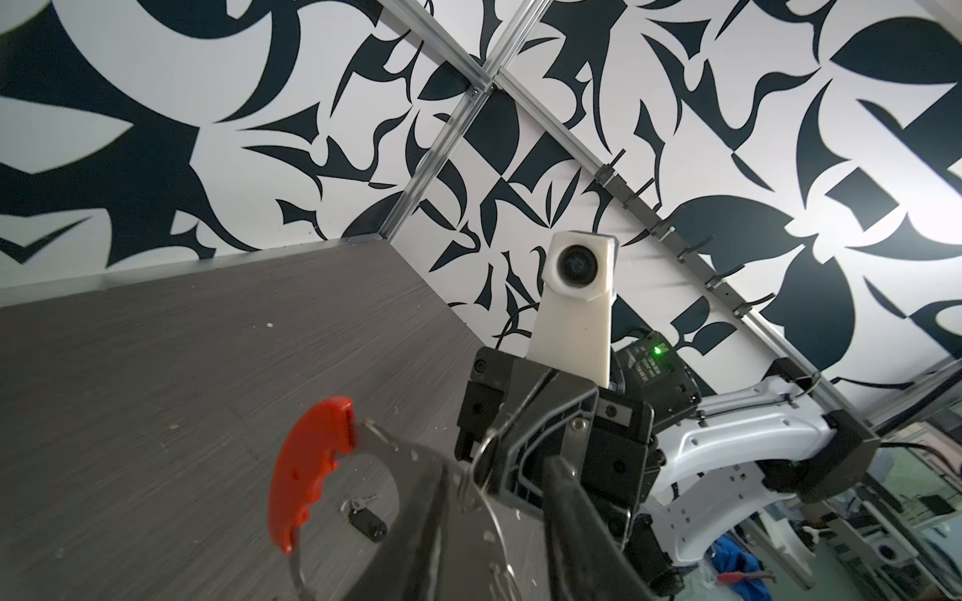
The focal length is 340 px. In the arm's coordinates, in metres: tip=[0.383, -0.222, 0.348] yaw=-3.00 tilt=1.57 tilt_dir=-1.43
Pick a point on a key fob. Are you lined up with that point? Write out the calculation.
Key fob: pixel (372, 527)
Where the gripper would land if it went straight down: (465, 504)
Error right in the image ≈ 0.079 m, ignoring height (the point only appears left of the landing spot because of the viewpoint)
Error up in the image ≈ 0.165 m, ignoring height (the point only appears below the landing spot because of the viewpoint)
Image right, in the arm's axes = (cos(yaw), sin(yaw)) = (cos(-3.00), sin(-3.00)) = (-0.990, -0.141)
Image up, in the arm's axes = (-sin(yaw), cos(yaw)) = (0.141, -0.990)
Move = error right × image right + error up × image up = 0.079 × (-0.990, -0.141) + 0.165 × (0.141, -0.990) = (-0.055, -0.174) m
New position = tip + move = (0.383, -0.222) + (-0.055, -0.174) = (0.328, -0.396) m
Distance to move = √((-0.055)² + (-0.174)²) = 0.182 m
Lined up (within 0.02 m)? 0.182 ≥ 0.02, so no
